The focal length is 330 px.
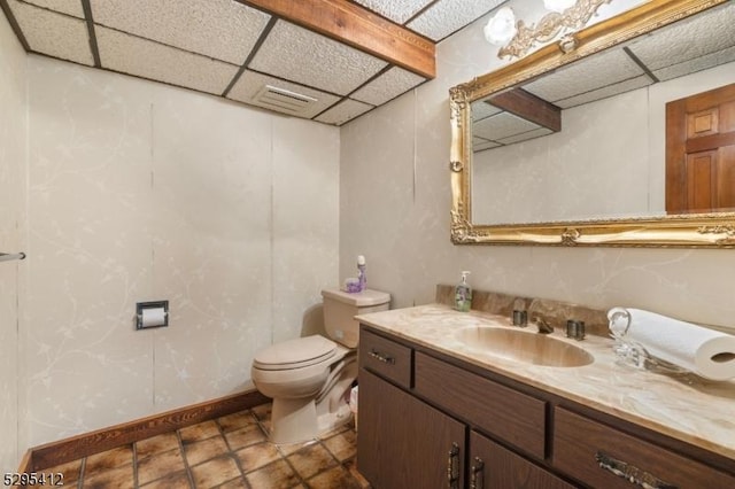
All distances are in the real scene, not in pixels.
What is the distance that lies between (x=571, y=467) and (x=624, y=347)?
15.1 inches

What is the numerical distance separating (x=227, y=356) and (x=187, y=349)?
24 centimetres

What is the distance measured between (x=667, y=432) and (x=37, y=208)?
240 cm

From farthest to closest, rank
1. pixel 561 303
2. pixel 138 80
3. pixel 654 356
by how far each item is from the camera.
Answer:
1. pixel 138 80
2. pixel 561 303
3. pixel 654 356

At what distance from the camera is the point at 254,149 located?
7.19 feet

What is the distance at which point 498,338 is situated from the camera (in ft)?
4.22

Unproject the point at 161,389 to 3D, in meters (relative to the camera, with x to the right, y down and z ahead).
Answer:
(-1.18, 0.83, 1.91)

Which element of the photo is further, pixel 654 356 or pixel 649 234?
pixel 649 234

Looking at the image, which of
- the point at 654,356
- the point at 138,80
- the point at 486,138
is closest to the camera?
the point at 654,356

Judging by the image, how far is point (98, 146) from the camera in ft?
5.65

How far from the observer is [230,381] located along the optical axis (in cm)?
213

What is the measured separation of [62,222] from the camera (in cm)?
165

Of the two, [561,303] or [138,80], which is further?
[138,80]

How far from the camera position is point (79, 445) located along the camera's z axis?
1683 mm

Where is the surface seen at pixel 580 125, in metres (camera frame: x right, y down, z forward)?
(0.78, -0.43, 1.22)

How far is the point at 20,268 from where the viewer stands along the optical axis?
1.49 meters

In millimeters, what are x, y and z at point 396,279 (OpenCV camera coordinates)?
(179, 214, 2035)

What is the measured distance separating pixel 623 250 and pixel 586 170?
31 cm

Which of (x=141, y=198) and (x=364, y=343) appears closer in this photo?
(x=364, y=343)

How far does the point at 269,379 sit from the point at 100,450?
982 millimetres

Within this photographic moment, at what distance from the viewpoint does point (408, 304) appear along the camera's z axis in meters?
1.95

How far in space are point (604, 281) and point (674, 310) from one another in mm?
195

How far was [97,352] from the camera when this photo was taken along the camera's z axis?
1741 millimetres
